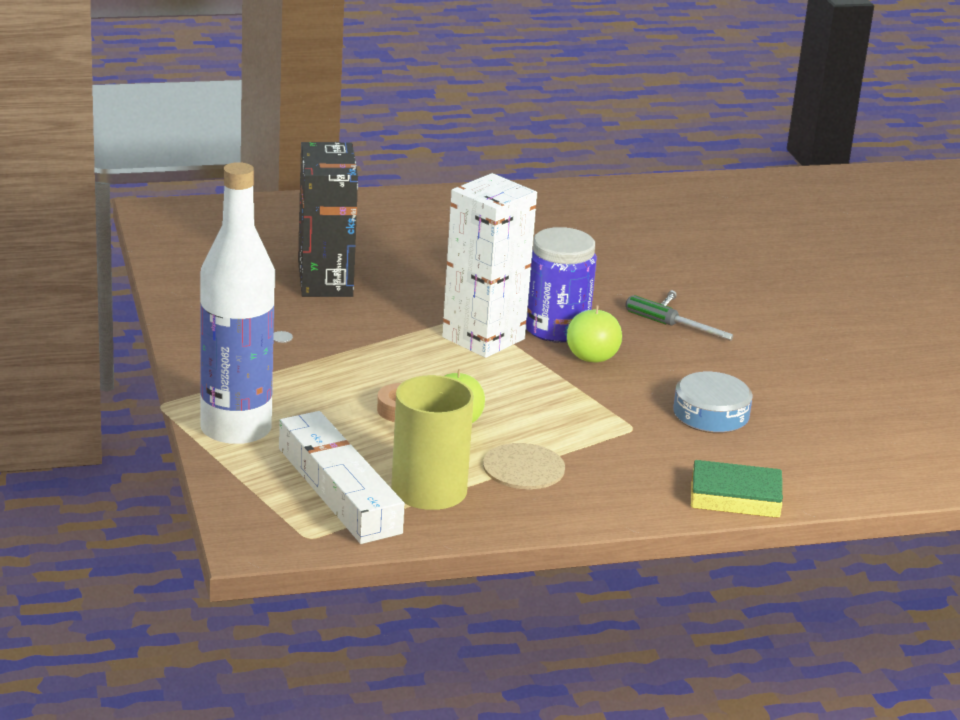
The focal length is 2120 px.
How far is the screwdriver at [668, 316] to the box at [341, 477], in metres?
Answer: 0.57m
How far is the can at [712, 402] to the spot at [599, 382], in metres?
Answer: 0.15m
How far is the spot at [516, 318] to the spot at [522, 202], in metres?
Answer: 0.15m
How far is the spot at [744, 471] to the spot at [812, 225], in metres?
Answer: 0.70m
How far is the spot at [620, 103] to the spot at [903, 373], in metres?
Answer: 3.10m
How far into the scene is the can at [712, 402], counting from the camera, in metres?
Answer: 2.32m
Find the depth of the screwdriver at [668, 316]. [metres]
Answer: 2.54m
